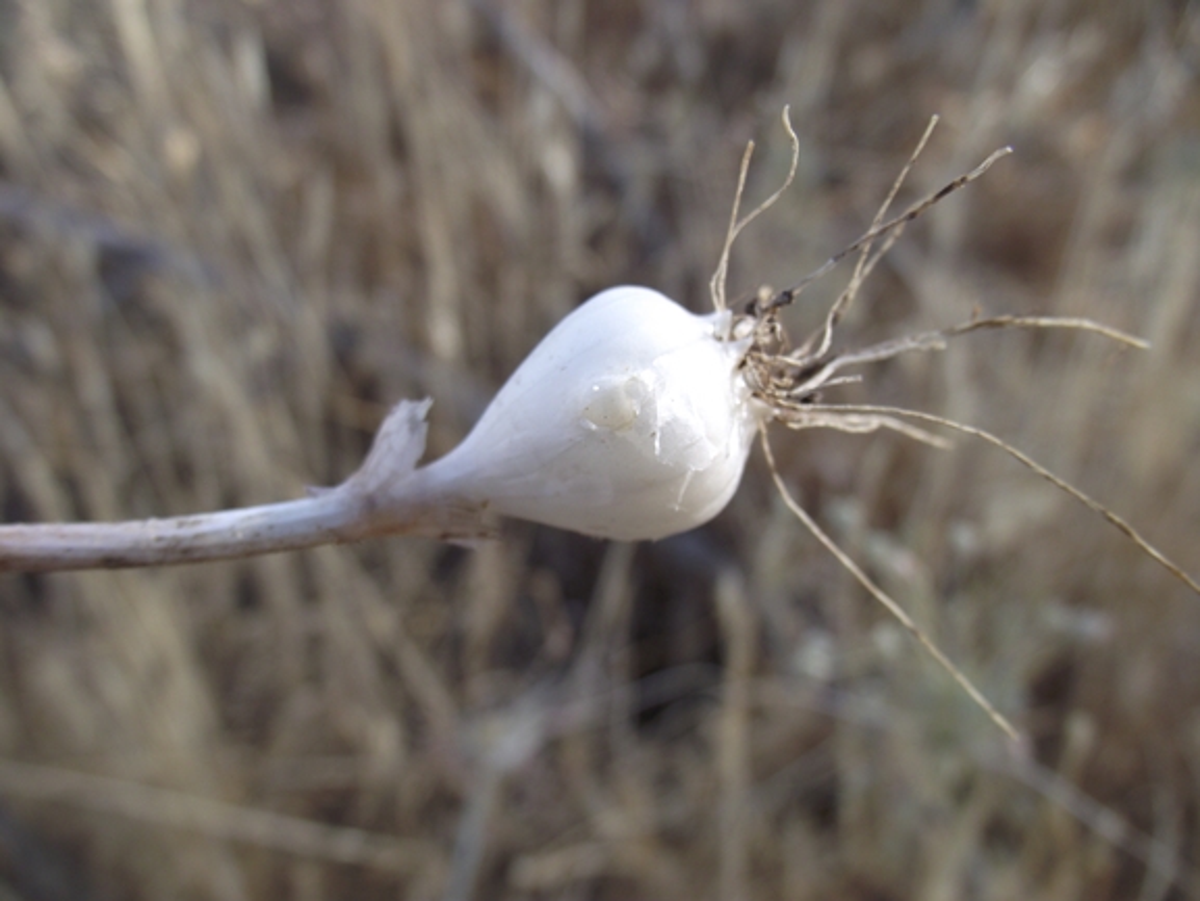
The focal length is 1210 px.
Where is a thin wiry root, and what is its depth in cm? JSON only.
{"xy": [880, 596], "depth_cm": 7.1}
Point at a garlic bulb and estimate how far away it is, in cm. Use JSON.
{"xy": [612, 425], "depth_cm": 6.8}
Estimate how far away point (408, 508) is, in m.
0.07
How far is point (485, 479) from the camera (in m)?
0.07
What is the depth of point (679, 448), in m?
0.07
